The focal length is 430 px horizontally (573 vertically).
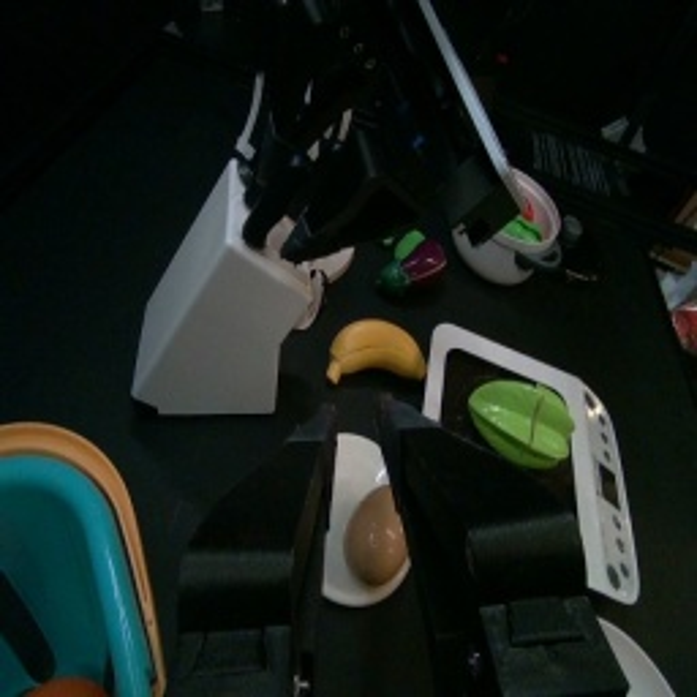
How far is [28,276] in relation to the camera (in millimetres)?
365

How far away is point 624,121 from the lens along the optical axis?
1.838 ft

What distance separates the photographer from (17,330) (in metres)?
0.337

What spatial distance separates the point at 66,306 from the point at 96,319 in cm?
2.8

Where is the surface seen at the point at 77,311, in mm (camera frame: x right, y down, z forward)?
(-229, -25, 356)

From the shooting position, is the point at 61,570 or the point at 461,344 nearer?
the point at 61,570

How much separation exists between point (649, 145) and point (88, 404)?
2.262 ft

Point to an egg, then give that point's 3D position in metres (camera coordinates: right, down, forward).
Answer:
[371,537], at (0.014, 0.088, 0.270)

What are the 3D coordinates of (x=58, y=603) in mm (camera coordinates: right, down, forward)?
(-146, 95, 212)

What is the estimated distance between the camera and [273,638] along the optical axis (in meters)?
0.069

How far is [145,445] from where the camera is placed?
31.1cm

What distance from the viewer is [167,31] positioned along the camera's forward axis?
59.8 centimetres

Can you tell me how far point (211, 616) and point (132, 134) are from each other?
522 mm

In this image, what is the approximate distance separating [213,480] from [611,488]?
1.035 feet

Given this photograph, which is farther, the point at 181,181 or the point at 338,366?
the point at 181,181

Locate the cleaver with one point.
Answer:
[325,265]

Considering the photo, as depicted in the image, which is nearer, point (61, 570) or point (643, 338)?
point (61, 570)

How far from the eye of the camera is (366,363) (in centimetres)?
36.9

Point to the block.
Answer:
[205, 273]

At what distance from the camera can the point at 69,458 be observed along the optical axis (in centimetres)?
18.3
